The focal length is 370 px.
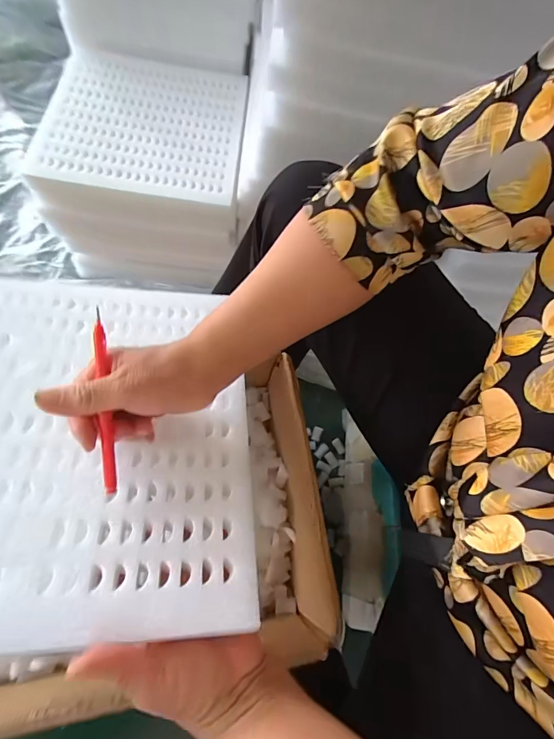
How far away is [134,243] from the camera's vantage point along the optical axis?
71.6 centimetres

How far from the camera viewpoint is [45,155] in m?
0.62

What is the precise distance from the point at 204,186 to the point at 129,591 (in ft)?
1.98

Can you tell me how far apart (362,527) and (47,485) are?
0.42 metres

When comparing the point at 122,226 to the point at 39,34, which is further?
the point at 39,34

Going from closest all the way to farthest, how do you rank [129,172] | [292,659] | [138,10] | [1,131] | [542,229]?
[542,229] < [292,659] < [129,172] < [138,10] < [1,131]

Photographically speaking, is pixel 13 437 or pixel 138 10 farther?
pixel 138 10

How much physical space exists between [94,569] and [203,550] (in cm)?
7.4

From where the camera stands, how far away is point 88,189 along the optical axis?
61.6 cm

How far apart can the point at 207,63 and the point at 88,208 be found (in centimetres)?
42.3

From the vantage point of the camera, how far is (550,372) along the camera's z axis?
20.1 cm

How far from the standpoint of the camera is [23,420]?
0.31 meters

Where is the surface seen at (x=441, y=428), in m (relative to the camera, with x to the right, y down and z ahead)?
(0.155, 0.055, 0.349)

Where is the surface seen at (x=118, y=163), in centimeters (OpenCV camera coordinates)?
(-27.0, -35.1, 63.6)

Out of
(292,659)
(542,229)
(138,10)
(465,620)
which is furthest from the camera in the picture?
(138,10)

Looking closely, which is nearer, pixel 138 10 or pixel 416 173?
pixel 416 173

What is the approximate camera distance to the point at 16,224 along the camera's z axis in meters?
0.86

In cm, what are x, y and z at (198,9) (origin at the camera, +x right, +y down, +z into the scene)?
(-14.6, -67.1, 69.4)

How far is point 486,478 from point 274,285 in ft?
0.64

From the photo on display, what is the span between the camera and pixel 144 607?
249 mm

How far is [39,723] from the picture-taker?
0.29m

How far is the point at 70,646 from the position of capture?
8.96 inches

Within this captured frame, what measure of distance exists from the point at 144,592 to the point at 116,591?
1.8 centimetres
